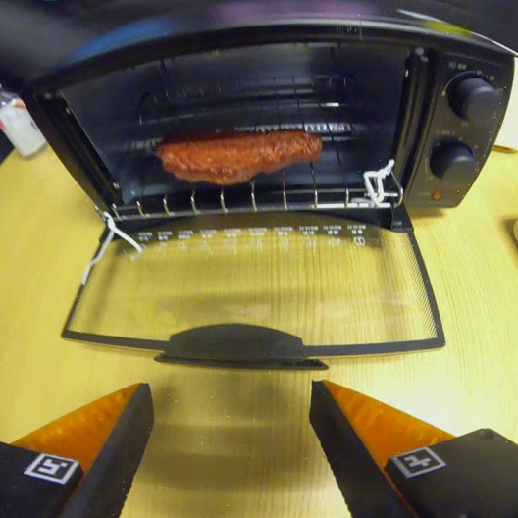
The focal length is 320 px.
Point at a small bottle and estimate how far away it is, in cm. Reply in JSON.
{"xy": [16, 119], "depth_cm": 37.9}
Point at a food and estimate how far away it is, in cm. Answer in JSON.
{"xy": [237, 156], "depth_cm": 22.5}
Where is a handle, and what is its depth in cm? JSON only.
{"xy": [240, 344], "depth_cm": 22.1}
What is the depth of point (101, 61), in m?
0.149
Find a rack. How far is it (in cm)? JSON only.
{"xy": [255, 199], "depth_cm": 25.5}
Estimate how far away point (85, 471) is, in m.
0.070
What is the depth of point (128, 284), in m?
0.281
